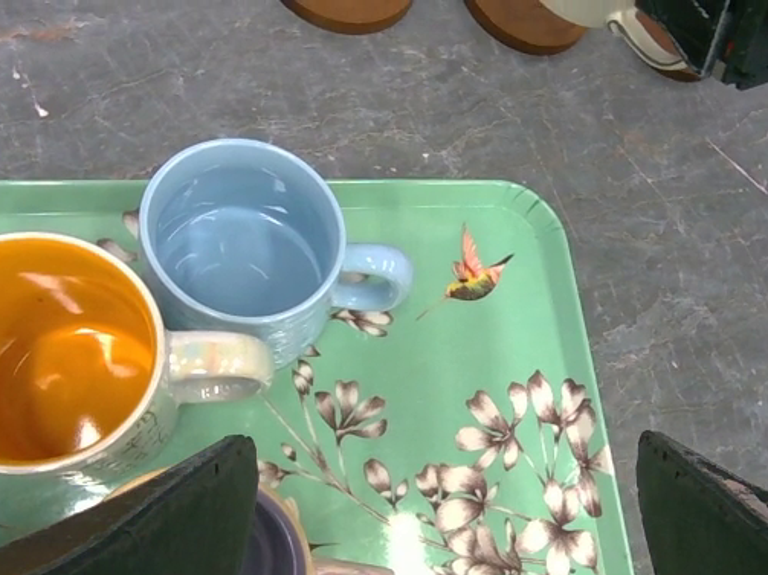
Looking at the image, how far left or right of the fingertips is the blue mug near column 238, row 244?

Left by 4.7 inches.

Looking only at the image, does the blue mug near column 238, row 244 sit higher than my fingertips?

Yes.

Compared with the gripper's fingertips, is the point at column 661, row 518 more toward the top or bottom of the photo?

Bottom.

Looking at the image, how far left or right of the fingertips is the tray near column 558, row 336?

Right by 2.9 inches.

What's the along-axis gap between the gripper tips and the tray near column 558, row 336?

~8.5 inches.

